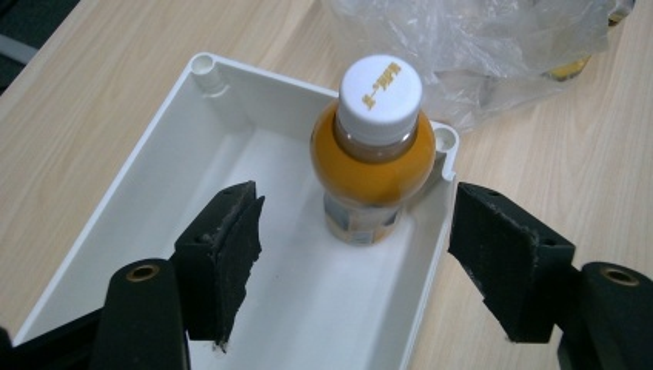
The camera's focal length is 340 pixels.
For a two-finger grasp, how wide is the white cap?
2.9 cm wide.
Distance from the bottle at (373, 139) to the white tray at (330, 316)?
Roughly 17.2 cm.
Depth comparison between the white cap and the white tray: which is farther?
That's the white tray.
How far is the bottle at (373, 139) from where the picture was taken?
I'd say 12.5 cm.
